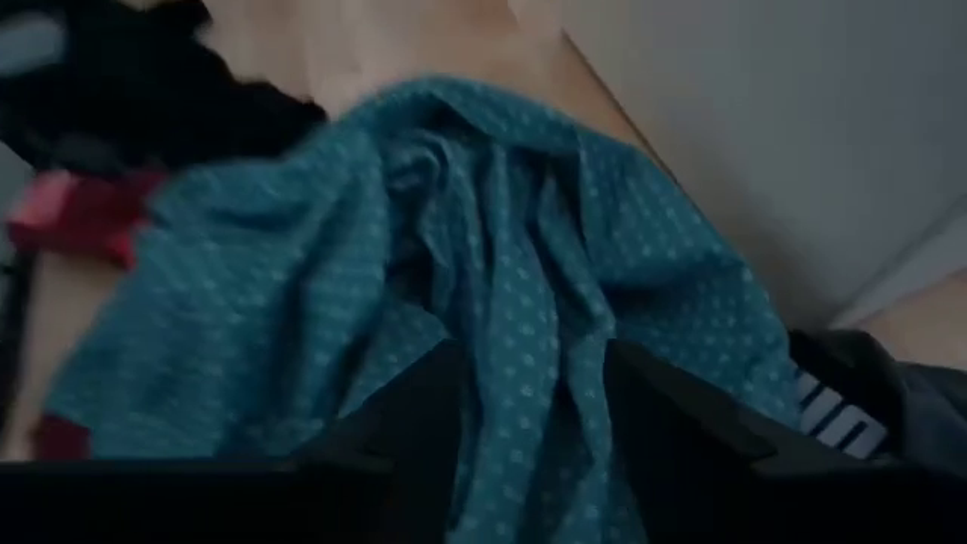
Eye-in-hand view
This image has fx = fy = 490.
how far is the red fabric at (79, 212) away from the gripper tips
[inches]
About 14.0 in from the red fabric at (79, 212).
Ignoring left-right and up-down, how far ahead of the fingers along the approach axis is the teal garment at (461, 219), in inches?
About 4.2 in.
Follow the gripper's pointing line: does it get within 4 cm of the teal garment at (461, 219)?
Yes
